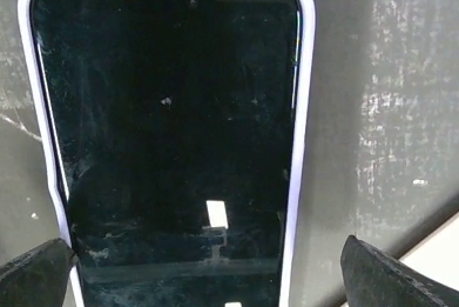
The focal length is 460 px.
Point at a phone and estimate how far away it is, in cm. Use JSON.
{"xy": [168, 62], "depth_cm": 12.1}
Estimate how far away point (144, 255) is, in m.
0.154
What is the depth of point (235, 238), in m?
0.148
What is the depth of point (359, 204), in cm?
15.2
